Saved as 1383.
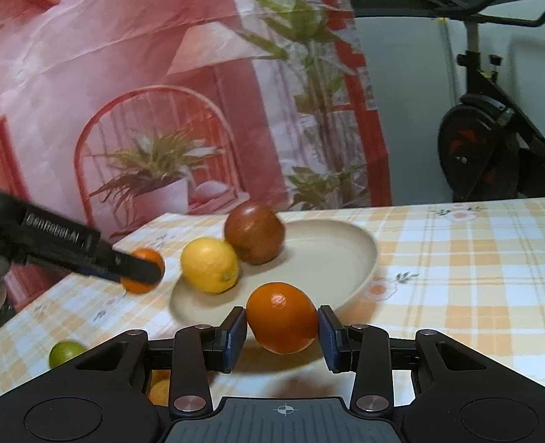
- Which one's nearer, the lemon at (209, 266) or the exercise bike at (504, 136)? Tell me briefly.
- Going with the lemon.
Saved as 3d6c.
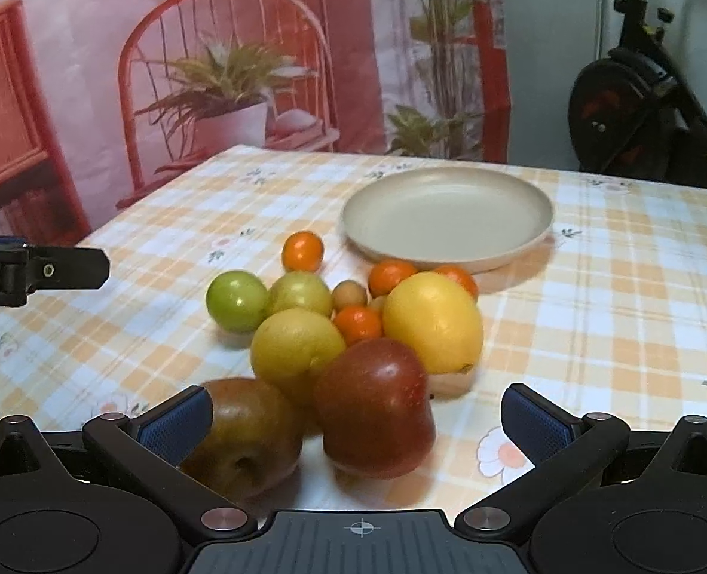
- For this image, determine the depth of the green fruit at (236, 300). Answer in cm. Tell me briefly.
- 30.3 cm or so.
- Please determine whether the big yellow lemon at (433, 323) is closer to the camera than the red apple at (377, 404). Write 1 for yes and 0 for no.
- 0
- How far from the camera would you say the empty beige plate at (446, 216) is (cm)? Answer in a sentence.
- It's about 42.0 cm away.
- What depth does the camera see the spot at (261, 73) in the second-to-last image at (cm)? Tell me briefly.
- Approximately 76.3 cm.
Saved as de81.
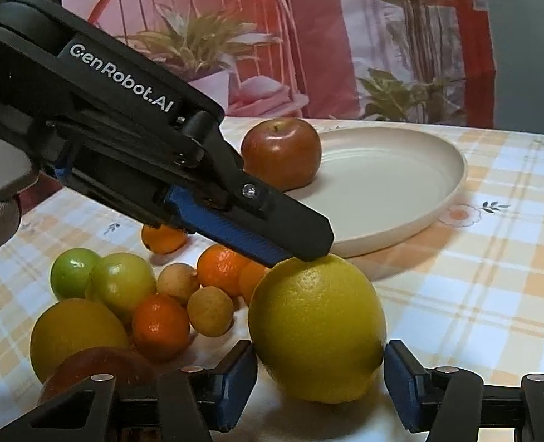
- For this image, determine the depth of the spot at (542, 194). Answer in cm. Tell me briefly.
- Estimated at 26.0 cm.
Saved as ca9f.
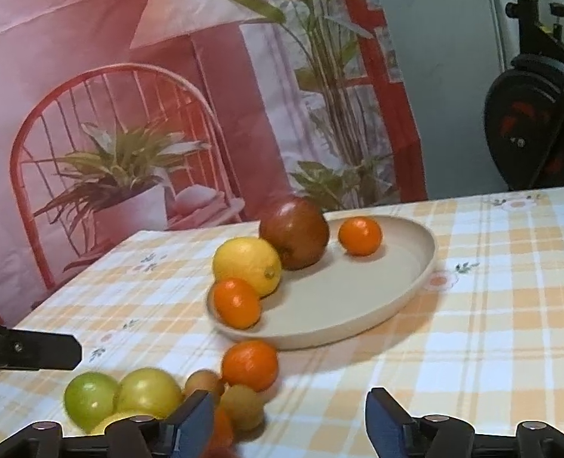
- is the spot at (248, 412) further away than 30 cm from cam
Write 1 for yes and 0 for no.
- 0
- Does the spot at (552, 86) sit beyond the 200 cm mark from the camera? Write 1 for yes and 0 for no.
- 0
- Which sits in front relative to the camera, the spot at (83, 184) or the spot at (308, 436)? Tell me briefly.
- Should be the spot at (308, 436).
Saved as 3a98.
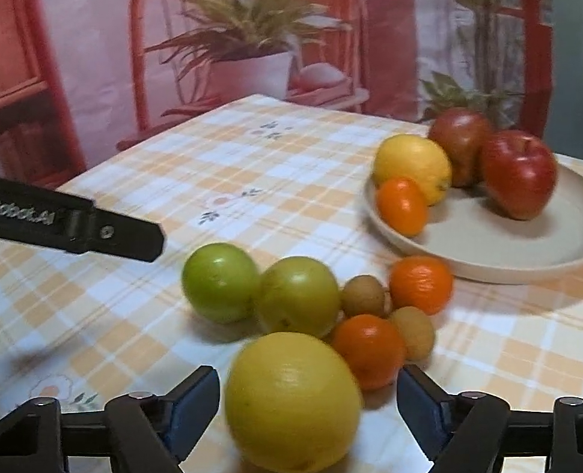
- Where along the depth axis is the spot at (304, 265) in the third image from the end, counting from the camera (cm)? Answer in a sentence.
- Its depth is about 13.8 cm.
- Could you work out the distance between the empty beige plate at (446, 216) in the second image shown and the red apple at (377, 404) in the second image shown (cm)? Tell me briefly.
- About 27.3 cm apart.
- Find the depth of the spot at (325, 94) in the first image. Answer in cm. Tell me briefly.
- 84.9 cm, roughly.
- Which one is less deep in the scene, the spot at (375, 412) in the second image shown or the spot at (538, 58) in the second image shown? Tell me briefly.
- the spot at (375, 412) in the second image shown
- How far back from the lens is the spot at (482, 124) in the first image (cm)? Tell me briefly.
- About 92.9 cm.
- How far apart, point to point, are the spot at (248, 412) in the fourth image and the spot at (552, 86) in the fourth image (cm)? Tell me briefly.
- Somewhere around 121.9 cm.
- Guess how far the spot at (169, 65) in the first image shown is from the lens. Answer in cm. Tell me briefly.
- About 66.1 cm.
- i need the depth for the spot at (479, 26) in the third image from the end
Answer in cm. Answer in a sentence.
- I'd say 82.9 cm.
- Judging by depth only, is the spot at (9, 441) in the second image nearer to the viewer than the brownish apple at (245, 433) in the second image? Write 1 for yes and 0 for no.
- 1
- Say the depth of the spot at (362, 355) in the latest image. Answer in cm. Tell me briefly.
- Roughly 19.5 cm from the viewpoint.
